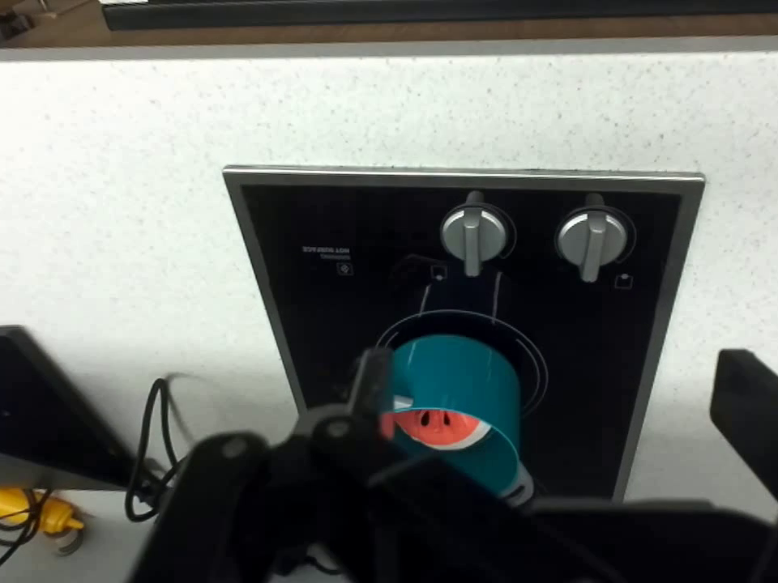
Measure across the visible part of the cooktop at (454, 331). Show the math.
Real size: about 29.8 cm
Opposite edges: (272, 328), (663, 335)
Size in pixels = sqrt((663 - 272)^2 + (335 - 328)^2) = 391 px
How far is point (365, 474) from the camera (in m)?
0.098
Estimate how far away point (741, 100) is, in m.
0.313
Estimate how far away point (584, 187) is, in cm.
35.3
